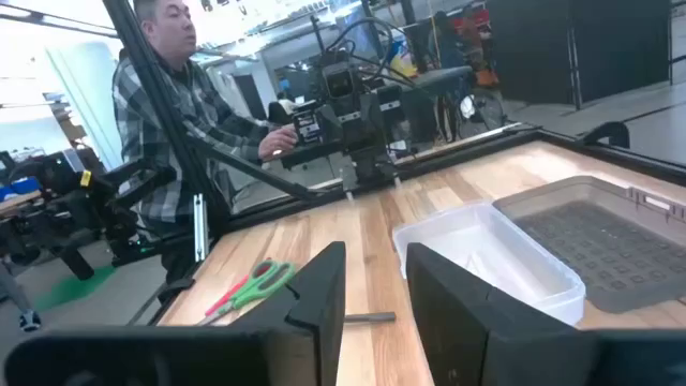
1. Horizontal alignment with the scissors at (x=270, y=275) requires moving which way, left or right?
left
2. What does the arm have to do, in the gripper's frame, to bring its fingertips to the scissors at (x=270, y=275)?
12.1 cm to the left, 24.1 cm down, 35.2 cm forward
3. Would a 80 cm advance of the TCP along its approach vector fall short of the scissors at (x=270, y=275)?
no
